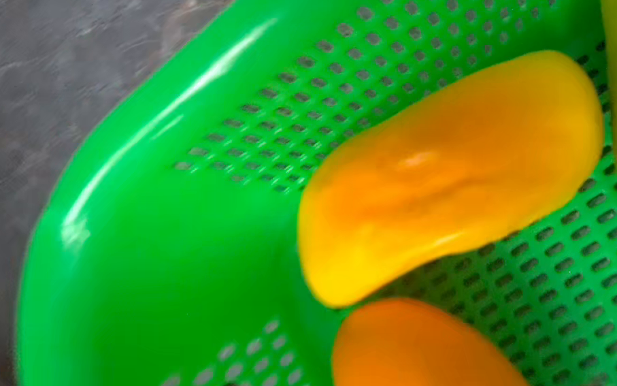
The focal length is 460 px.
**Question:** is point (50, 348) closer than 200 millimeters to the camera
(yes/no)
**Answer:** Yes.

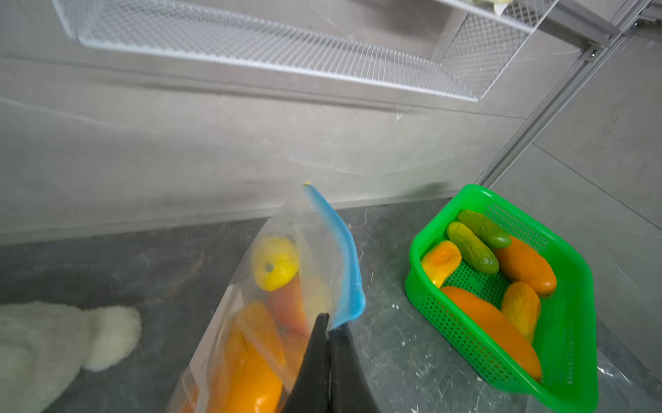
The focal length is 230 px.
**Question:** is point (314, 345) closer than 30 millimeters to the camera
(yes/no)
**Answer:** No.

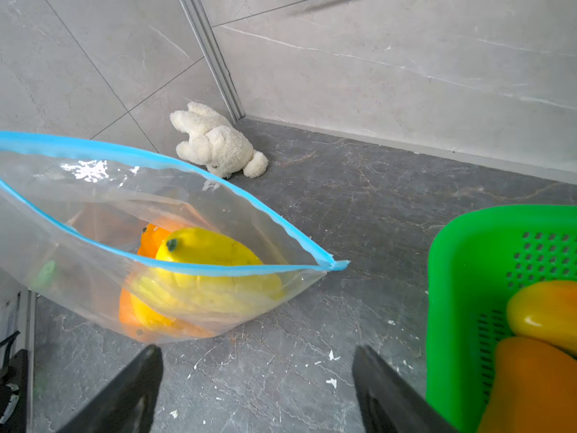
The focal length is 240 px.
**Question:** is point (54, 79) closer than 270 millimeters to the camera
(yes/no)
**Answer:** No.

